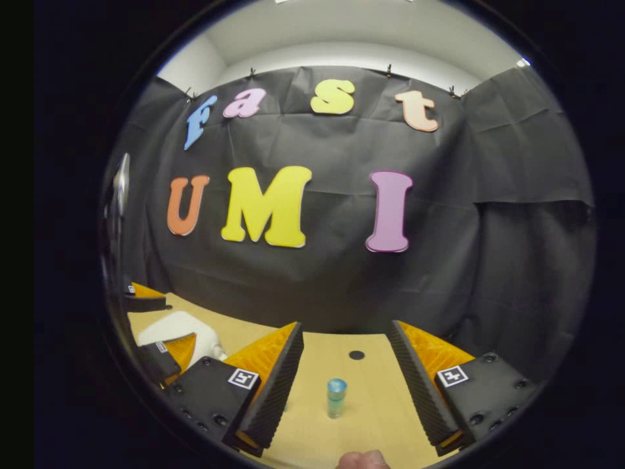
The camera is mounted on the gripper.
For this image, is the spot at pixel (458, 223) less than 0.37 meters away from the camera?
no
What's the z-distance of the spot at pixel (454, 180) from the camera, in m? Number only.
0.766
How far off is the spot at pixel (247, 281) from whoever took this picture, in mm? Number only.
785
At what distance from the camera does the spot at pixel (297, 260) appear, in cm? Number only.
74.9
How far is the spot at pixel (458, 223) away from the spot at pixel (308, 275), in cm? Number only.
65.9
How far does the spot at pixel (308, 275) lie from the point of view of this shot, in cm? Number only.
73.9
